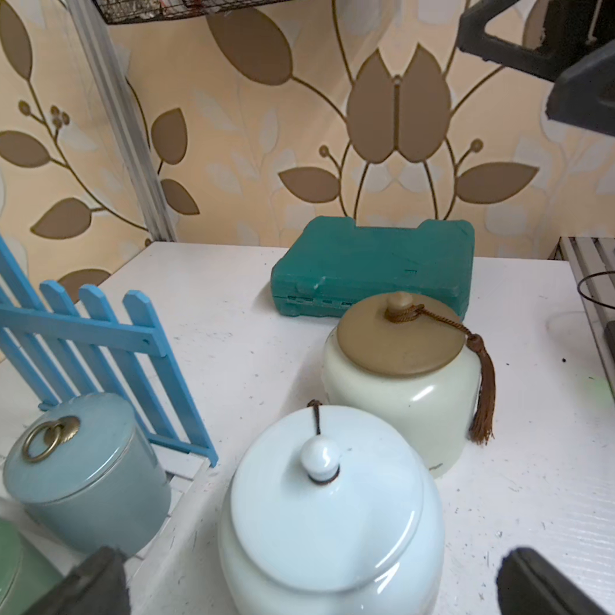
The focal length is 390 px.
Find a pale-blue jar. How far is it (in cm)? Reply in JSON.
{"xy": [82, 473], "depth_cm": 23.2}
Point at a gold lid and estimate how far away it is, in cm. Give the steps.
Position in the image: (400, 349)
Opposite edges: (338, 343), (451, 327)
Size in pixels = sqrt((451 - 338)^2 + (343 - 327)^2) = 114 px
True size ≈ 8.4 cm
Distance from the camera = focal length * true size / size in pixels = 390 * 8.4 / 114 = 28.7 cm
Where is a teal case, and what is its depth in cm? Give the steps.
Position in the image: (342, 265)
Opposite edges: (275, 265), (471, 269)
Size in pixels = sqrt((471 - 275)^2 + (269 - 265)^2) = 196 px
True size ≈ 23.8 cm
Distance from the camera = focal length * true size / size in pixels = 390 * 23.8 / 196 = 47.4 cm
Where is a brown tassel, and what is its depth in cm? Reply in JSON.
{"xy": [481, 434], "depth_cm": 33.1}
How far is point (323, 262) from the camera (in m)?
0.497
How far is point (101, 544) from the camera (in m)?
0.260
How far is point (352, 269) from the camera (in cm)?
47.7
